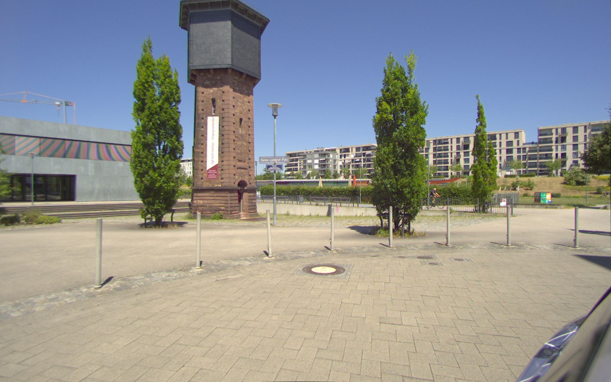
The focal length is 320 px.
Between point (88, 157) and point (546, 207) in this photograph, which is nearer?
point (546, 207)

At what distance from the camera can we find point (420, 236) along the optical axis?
9347mm

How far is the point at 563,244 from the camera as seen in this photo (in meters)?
7.95

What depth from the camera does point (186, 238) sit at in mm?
8876

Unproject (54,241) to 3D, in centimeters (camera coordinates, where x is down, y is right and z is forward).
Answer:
(133, -634, 811)

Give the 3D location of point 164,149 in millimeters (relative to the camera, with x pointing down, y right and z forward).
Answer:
(-1445, -5357, 12372)

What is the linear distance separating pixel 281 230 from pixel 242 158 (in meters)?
18.1

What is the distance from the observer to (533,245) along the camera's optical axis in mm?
7906

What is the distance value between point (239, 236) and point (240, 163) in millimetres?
18849

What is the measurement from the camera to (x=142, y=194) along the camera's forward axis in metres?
11.5

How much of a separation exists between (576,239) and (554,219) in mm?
8171

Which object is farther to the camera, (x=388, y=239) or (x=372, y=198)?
(x=372, y=198)

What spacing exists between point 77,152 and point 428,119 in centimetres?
3902

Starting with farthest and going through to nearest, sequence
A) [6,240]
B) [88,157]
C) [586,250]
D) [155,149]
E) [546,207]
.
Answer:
[88,157] → [546,207] → [155,149] → [6,240] → [586,250]

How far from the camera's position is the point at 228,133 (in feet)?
86.5

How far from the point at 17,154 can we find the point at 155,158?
31.2 meters

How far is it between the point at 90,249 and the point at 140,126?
222 inches

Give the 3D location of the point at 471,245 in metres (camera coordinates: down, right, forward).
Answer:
(1.39, 4.21, 7.83)

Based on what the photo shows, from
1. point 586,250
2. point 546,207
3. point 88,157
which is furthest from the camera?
point 88,157

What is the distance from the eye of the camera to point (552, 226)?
12.6m

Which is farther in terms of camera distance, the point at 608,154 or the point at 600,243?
the point at 608,154

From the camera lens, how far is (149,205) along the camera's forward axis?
37.8ft

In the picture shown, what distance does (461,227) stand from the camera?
11.9 metres
